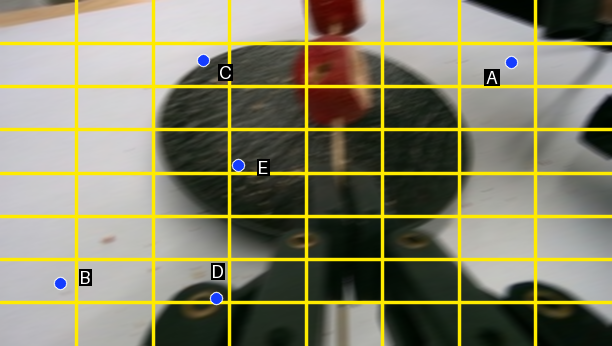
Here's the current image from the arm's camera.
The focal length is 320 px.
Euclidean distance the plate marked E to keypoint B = 11 cm
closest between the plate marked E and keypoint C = the plate marked E
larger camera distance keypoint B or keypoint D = keypoint B
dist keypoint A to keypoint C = 33 cm
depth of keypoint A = 35 cm
